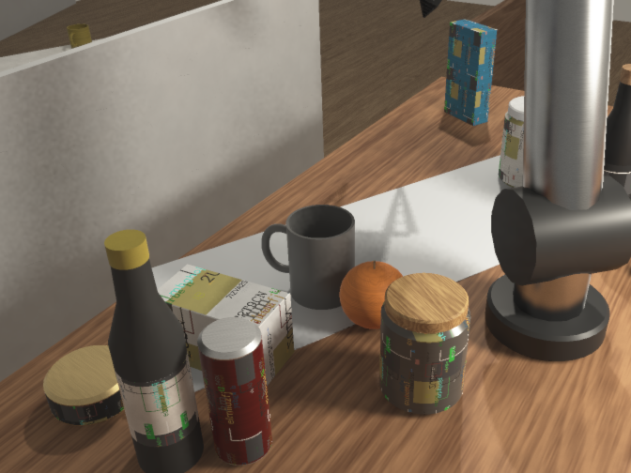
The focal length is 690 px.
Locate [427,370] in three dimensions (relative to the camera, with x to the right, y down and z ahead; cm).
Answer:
(10.3, 12.3, 62.6)

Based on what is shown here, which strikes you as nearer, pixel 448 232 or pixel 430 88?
pixel 448 232

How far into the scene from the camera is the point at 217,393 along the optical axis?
0.57 metres

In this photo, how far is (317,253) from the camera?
30.20 inches

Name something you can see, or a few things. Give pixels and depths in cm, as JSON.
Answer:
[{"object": "jar", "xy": [423, 343], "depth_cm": 61.0}, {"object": "can", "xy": [84, 387], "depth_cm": 66.7}, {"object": "mug", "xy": [315, 256], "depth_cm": 76.9}]

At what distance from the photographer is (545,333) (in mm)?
705

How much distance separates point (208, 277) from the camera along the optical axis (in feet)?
2.41

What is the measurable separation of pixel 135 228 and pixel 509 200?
0.81 m

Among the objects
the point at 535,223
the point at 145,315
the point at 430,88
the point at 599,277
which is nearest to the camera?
the point at 145,315

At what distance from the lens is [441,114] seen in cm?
131.0

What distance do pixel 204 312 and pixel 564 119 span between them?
1.286 feet

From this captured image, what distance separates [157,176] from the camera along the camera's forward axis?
51.52 inches

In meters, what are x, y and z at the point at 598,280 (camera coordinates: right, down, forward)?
(0.351, 0.054, 0.839)

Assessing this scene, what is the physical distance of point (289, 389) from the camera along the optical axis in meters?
0.70

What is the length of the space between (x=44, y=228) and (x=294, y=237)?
0.54 m

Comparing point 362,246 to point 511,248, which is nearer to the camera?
point 511,248

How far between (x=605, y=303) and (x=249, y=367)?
415 mm

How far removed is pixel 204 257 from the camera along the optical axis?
0.91 meters
